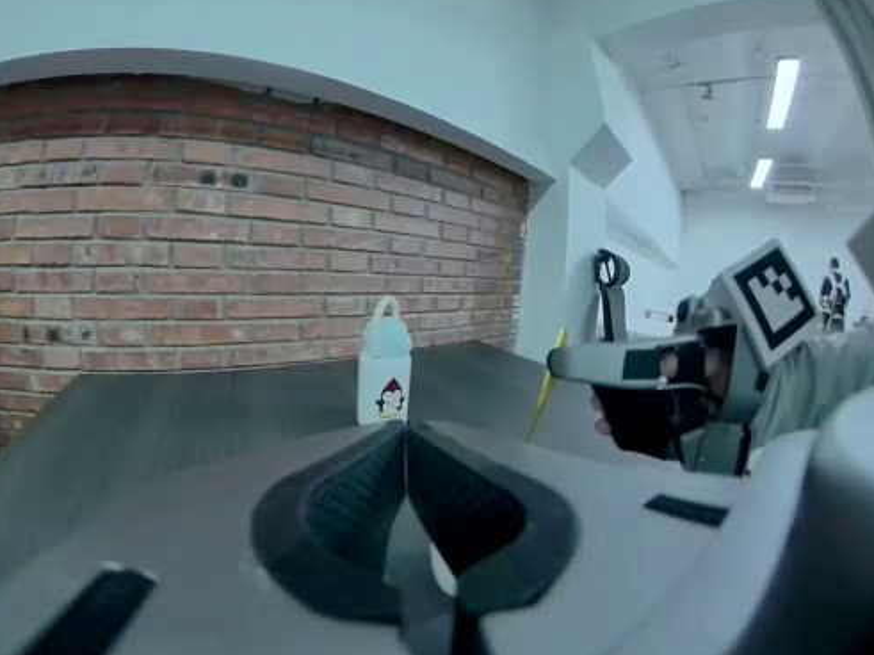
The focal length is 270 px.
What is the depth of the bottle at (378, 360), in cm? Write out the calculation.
True size ≈ 7.9 cm
Endpoints: (358, 359), (409, 362)
Size in the image = sqrt((409 - 358)^2 + (362 - 359)^2) = 51 px
Depth = focal length * true size / size in the image = 270 * 7.9 / 51 = 41.8 cm
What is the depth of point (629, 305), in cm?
210.4
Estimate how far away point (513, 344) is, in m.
1.122
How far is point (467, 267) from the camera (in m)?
0.921
